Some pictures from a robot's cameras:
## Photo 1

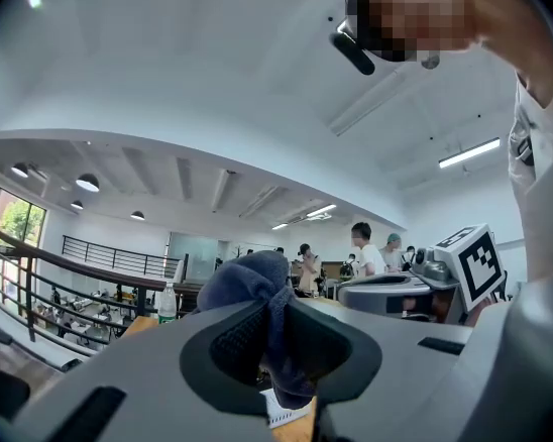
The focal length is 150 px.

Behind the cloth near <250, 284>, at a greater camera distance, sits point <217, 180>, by 4.24 meters.
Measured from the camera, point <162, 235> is 4.84 meters away.
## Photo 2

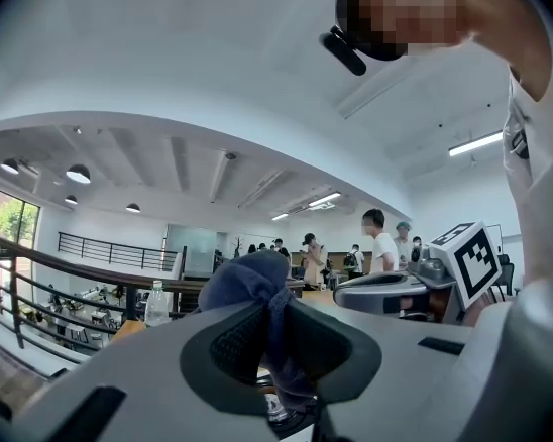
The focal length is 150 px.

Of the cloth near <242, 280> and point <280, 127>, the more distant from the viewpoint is point <280, 127>.
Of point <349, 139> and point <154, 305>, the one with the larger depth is point <349, 139>.
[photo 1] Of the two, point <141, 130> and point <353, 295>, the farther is point <141, 130>.
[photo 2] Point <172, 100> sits 0.92 meters from the camera.
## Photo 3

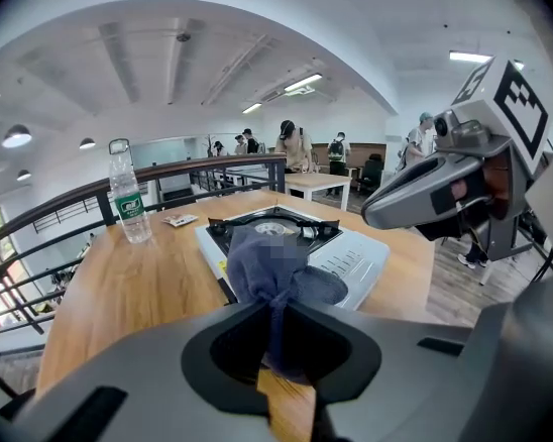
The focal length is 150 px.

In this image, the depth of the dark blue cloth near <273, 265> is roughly 0.11 meters.
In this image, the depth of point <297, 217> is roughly 0.36 meters.
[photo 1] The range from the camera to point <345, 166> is 2.26 meters.
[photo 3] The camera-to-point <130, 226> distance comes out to 0.37 meters.
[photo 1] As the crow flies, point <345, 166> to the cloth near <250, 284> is 2.59 meters.
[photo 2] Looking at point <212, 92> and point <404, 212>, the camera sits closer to point <212, 92>.
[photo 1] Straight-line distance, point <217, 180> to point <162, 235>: 3.08 meters.
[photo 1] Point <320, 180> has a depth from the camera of 1.87 meters.
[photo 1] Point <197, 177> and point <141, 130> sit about 3.48 meters from each other.
